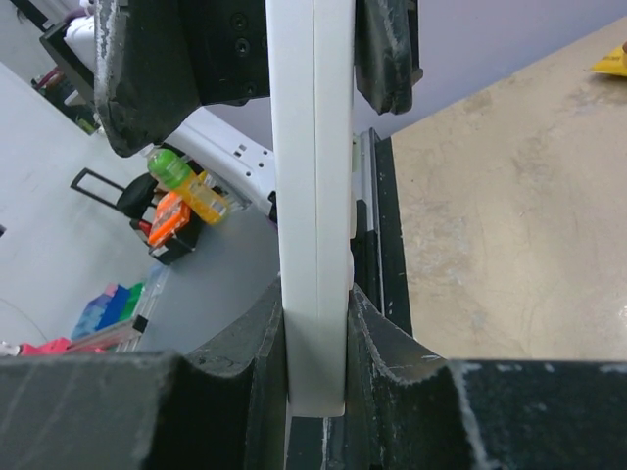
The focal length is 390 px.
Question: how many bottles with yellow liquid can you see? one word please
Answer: one

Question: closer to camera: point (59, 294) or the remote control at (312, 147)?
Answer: The remote control at (312, 147).

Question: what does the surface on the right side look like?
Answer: it's a flat tan or beige tabletop with some faint blotchy marks.

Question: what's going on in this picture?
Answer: a black gripper is holding a long, slim white object up close to the camera, with a tan table on the right and a bottle and other clutter in the background on the left.

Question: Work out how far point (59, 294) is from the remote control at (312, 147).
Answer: 2.46 m.

